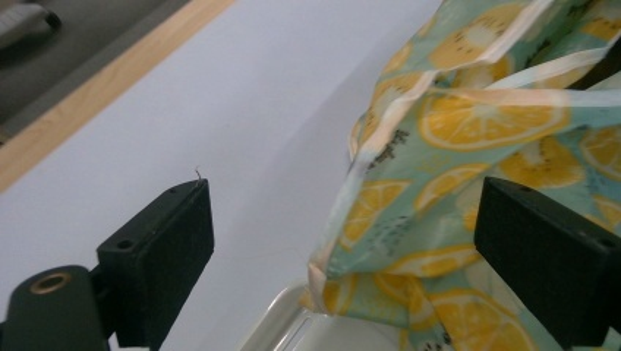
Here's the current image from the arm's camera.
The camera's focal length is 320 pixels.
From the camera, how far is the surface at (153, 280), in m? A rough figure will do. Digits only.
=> 0.07
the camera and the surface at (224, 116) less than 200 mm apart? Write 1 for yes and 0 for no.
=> 0
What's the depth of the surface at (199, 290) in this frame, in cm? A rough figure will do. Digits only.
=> 21
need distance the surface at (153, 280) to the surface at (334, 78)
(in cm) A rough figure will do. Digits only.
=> 24
